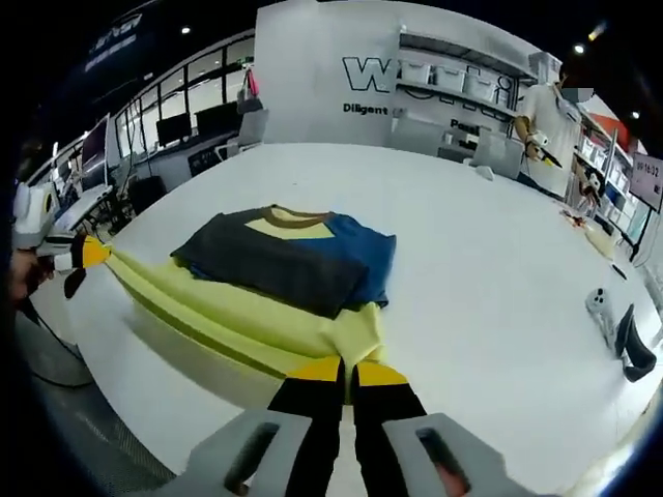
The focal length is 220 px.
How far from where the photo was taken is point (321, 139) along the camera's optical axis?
2.442m

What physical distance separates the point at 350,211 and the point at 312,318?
9.82 inches

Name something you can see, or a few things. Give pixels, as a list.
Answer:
- lettered white wall (342,62)

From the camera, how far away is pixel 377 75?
6.040 feet

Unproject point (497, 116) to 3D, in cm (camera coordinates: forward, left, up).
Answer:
(175.2, -190.4, 176.8)

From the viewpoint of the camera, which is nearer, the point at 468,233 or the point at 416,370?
the point at 416,370

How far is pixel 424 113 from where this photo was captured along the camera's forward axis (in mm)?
2025

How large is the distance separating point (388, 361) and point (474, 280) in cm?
18.7

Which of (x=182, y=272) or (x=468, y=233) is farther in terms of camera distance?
(x=468, y=233)

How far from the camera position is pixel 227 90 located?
2.439 m

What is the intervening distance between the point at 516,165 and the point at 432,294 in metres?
2.215

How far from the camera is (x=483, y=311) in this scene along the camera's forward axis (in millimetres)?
238

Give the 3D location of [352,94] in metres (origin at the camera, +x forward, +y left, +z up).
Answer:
(2.046, -0.110, 1.946)

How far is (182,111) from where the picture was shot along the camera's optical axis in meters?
2.605

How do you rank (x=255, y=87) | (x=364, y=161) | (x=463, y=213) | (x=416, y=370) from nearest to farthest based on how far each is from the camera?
(x=416, y=370)
(x=463, y=213)
(x=364, y=161)
(x=255, y=87)

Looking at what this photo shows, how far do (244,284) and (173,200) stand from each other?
19.62 inches

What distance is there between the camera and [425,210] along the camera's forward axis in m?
0.438

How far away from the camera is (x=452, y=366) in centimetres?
18.5
